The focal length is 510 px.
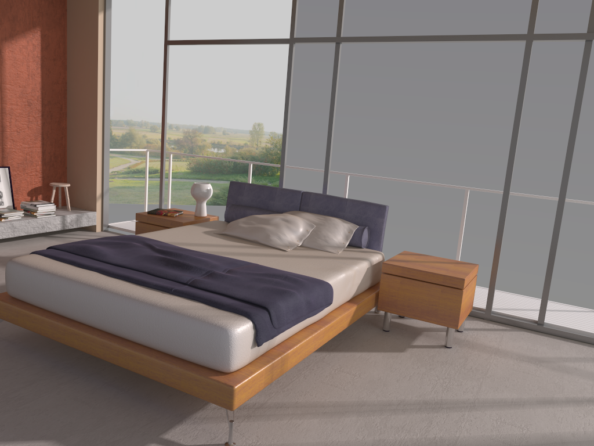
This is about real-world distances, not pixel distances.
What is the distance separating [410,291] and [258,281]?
1.36 meters

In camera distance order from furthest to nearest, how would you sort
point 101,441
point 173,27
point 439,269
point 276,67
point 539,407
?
point 276,67, point 173,27, point 439,269, point 539,407, point 101,441

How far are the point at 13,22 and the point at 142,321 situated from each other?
4.97m

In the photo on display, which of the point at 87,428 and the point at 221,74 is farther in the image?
the point at 221,74

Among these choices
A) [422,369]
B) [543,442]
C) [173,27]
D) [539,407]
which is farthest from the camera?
[173,27]

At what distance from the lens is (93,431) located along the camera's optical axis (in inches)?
98.6

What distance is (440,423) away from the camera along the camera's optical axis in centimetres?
283

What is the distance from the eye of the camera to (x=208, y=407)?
9.20ft

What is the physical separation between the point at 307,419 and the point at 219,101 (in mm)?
22310

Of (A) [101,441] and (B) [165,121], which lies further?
(B) [165,121]

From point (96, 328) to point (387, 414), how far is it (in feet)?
5.65

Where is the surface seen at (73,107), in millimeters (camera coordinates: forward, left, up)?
(6681, 2904, 1503)

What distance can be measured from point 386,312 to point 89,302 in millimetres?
2198

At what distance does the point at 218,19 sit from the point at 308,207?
20624mm

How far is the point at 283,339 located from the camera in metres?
2.94

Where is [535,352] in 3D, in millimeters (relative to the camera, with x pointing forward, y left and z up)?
(3917, -1818, -987)

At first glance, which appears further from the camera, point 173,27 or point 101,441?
point 173,27

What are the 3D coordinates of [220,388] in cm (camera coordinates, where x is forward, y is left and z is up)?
(246, 37, -79)

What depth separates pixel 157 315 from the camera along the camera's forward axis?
2674mm

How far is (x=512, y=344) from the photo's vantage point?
160 inches

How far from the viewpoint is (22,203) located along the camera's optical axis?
6134mm

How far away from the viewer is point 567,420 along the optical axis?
2.97 metres

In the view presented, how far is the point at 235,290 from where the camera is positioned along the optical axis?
2930mm
